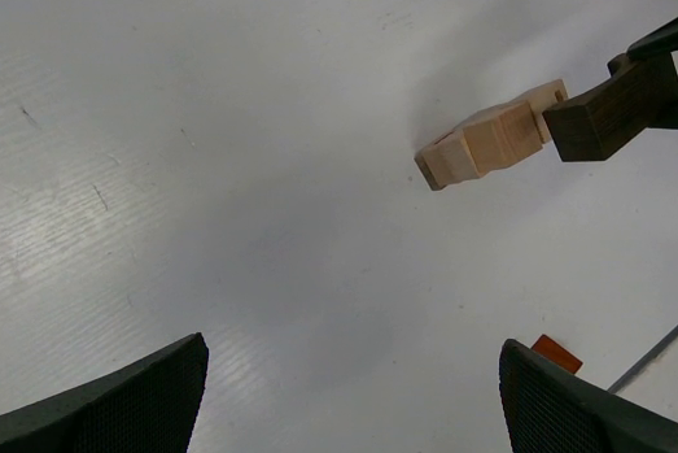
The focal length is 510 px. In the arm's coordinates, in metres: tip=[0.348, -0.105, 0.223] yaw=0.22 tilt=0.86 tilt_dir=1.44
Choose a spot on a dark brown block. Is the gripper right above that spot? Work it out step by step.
Dark brown block: pixel (613, 107)
Where the gripper would land: (246, 284)
Offset right in the image ≈ 0.146 m
Offset up in the image ≈ 0.095 m
Image right, in the arm's axes = (cos(yaw), sin(yaw)) = (cos(0.22), sin(0.22)) = (0.976, 0.218)
Image up, in the arm's axes = (-sin(yaw), cos(yaw)) = (-0.218, 0.976)
Move = offset right × image right + offset up × image up = 0.146 × (0.976, 0.218) + 0.095 × (-0.218, 0.976) = (0.122, 0.125) m
Goal = tip + move = (0.348, -0.105) + (0.122, 0.125) = (0.470, 0.020) m
Distance to move = √(0.122² + 0.125²) = 0.175 m
Lined up (within 0.02 m)? 0.175 ≥ 0.02, so no
